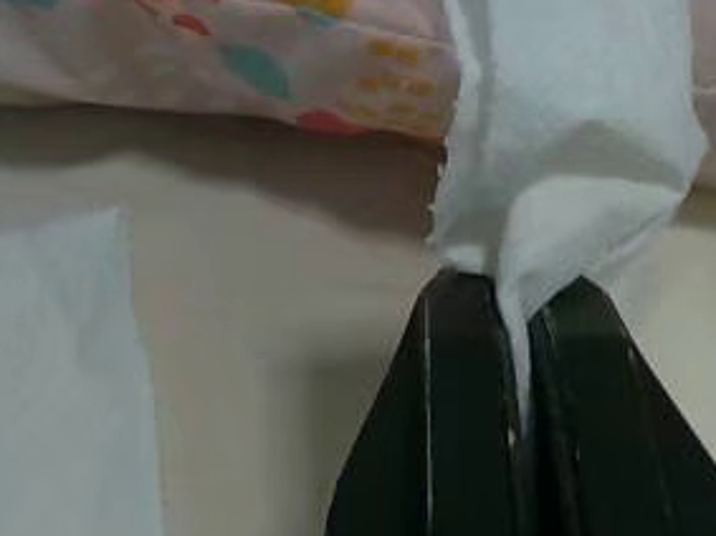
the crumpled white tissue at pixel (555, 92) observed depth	9.3 centimetres
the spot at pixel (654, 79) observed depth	9.7 centimetres
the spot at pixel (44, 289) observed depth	24.3 centimetres
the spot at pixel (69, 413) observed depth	22.8 centimetres
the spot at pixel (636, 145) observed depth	9.5 centimetres
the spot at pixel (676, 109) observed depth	9.8 centimetres
